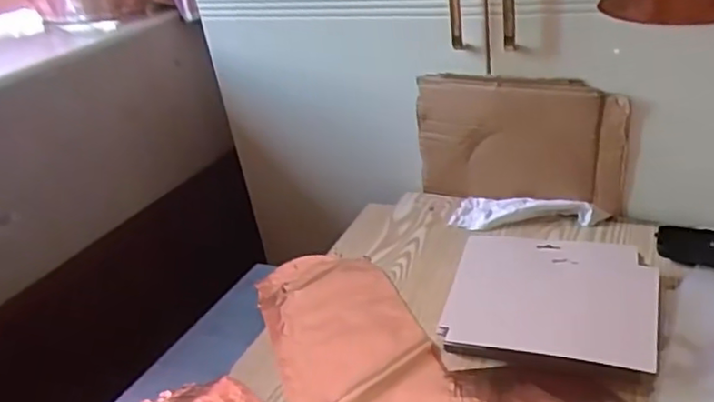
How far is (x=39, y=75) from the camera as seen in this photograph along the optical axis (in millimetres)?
1069

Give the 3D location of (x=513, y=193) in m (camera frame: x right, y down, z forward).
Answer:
(0.230, -0.011, 0.910)

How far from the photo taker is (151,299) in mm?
1281

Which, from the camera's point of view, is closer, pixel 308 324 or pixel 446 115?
pixel 308 324

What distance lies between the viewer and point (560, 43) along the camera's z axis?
30.38 inches

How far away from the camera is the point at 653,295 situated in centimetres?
62.7

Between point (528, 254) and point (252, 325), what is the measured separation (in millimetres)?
365

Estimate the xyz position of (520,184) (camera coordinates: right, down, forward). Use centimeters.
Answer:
(23.7, -2.4, 89.6)

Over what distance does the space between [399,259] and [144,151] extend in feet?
2.246

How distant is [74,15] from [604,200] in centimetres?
101.0

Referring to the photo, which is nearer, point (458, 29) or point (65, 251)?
point (458, 29)

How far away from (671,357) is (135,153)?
103.1 cm

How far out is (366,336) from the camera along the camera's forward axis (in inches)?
27.35

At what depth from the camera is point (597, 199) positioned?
833mm

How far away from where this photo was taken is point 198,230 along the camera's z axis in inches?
54.63

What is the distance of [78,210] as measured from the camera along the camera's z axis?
1.152m

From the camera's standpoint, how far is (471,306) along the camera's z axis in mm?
659

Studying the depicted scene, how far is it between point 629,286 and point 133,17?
105.7 centimetres

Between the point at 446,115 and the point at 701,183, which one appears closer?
the point at 701,183

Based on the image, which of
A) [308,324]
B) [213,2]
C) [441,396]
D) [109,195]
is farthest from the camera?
[109,195]

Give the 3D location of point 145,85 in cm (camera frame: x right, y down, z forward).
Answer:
(-40.6, -22.1, 126.8)

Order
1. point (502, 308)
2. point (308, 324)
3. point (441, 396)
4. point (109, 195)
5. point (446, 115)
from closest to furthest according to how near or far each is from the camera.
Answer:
point (441, 396), point (502, 308), point (308, 324), point (446, 115), point (109, 195)

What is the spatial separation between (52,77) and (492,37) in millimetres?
734
